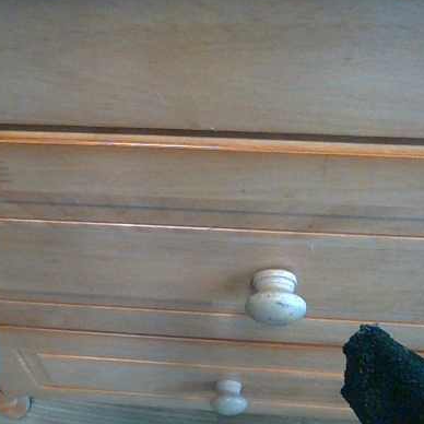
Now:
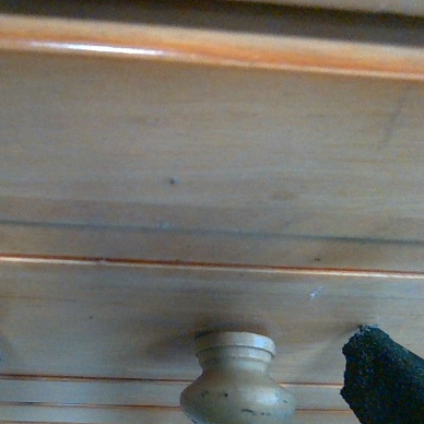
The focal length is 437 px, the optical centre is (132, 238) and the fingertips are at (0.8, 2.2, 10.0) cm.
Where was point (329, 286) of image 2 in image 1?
[319, 241]
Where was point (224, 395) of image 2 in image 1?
[268, 296]
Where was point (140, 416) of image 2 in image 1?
[213, 352]
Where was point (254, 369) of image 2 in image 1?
[284, 288]
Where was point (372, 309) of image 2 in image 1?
[346, 256]
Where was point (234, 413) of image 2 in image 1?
[273, 304]
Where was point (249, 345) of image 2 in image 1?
[280, 275]
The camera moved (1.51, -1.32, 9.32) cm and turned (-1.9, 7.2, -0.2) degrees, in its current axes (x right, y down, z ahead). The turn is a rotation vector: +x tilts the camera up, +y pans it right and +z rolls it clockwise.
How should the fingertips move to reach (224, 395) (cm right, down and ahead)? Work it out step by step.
Same point in image 1: (268, 296)
Lens distortion: small
Without the rotation = (268, 296) rotated by (1.9, -7.2, 0.2) degrees = (209, 280)
Shift in y = 280 − 395 = -115 px
Pixels from centre = 280 − 238 = 42 px
Depth = (focal length × move down − pixels from centre × move ahead) / shift = (437 × (-1.32) − 42 × 9.32) / (-115) = (-576.84 − 391.44) / (-115) = -968.28 / (-115) = 8.4 cm
Right of the camera = (x − centre x) × depth / focal length = (224 − 132) × 8.4 / 437 = 1.8 cm
Down from the camera = (y − centre y) × depth / focal length = (395 − 238) × 8.4 / 437 = 3.0 cm
From the fingertips = (right, down, depth) − fingertips = (1.8, 3.0, 8.4) − (0.8, 2.2, 10.0) = (1.0, 0.8, -1.6) cm
Between the fingers? yes
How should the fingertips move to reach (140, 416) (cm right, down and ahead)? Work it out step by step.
Same point in image 1: (213, 352)
Lens distortion: small
Without the rotation = (213, 352) rotated by (1.9, -7.2, 0.2) degrees = (156, 335)
Shift in y = 335 − 416 = -81 px
Pixels from centre = 335 − 238 = 97 px
Depth = (focal length × move down − pixels from centre × move ahead) / shift = (437 × (-1.32) − 97 × 9.32) / (-81) = (-576.84 − 904.04) / (-81) = -1480.88 / (-81) = 18.3 cm
Right of the camera = (x − centre x) × depth / focal length = (140 − 132) × 18.3 / 437 = 0.3 cm
Down from the camera = (y − centre y) × depth / focal length = (416 − 238) × 18.3 / 437 = 7.5 cm
From the fingertips = (right, down, depth) − fingertips = (0.3, 7.5, 18.3) − (0.8, 2.2, 10.0) = (-0.5, 5.3, 8.3) cm
Between the fingers? no
